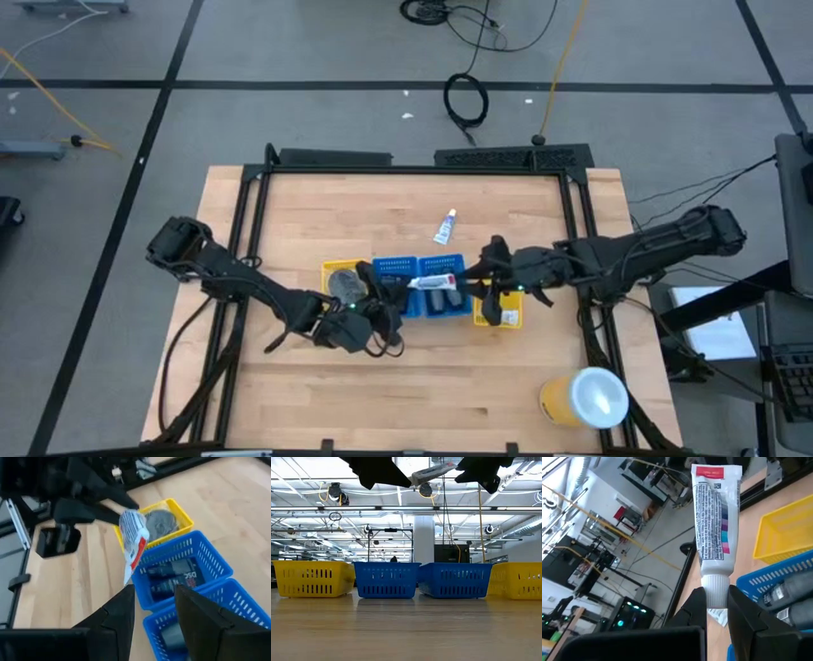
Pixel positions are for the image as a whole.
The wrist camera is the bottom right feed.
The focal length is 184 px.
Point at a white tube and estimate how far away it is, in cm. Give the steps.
Position in the image: (712, 525)
Edge pixels: (696, 538), (737, 539)
Apparent size = √((737 - 696)² + (539 - 538)²) = 41 px
Actual size ≈ 2.6 cm
Depth = focal length × actual size / apparent size = 184 × 2.6 / 41 = 11.7 cm
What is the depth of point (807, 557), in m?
0.257
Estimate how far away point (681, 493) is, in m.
4.998
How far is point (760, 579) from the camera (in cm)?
30.9
